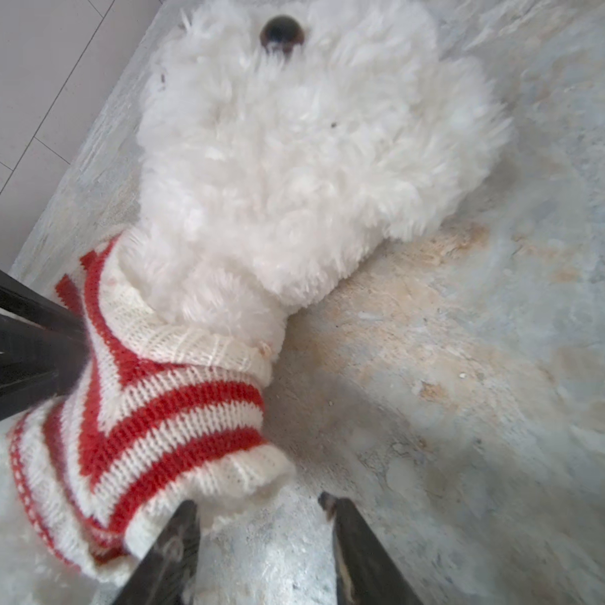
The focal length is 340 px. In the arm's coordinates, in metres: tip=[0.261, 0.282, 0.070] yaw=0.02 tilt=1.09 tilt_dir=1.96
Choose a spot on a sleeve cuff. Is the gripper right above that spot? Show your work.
Sleeve cuff: pixel (243, 472)
Where the gripper would land: (334, 522)
Error right in the picture: about -0.005 m
Error up in the picture: about 0.012 m
Picture right, in the arm's axes = (cos(yaw), sin(yaw)) = (cos(0.02), sin(0.02)) = (1.000, 0.020)
Picture up, in the arm's axes = (-sin(yaw), cos(yaw)) = (-0.020, 1.000)
Move = error right * picture right + error up * picture up = -0.005 * (1.000, 0.020) + 0.012 * (-0.020, 1.000) = (-0.005, 0.012) m
Goal = tip + move = (0.261, 0.282) + (-0.005, 0.012) = (0.256, 0.294) m
Length of the move = sqrt((-0.005)^2 + 0.012^2) = 0.013 m
Lined up (within 0.02 m)? 0.013 < 0.02, so yes
